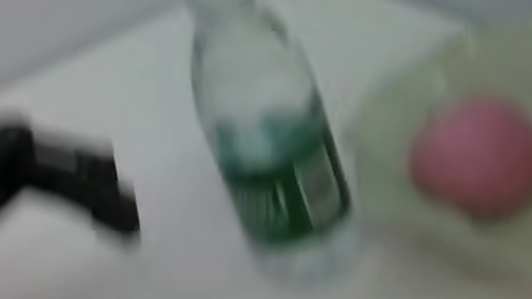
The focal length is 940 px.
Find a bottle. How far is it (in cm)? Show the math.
Location: (262, 117)
Edge pixels: (205, 133), (318, 96)
Span in the image = √((318 - 205)² + (133 - 96)²) = 119 px
Actual span ≈ 5.7 cm
Distance = focal length × actual span / span in the image = 940 × 5.7 / 119 = 45.0 cm
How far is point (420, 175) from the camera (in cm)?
47.8
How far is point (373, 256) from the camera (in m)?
0.493
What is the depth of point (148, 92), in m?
0.750
